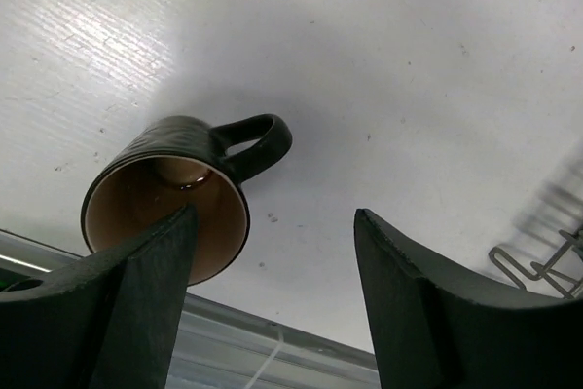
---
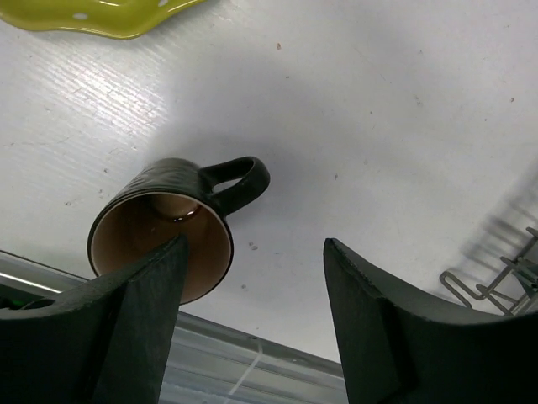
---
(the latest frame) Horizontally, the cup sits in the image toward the left.
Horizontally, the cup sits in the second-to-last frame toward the left.
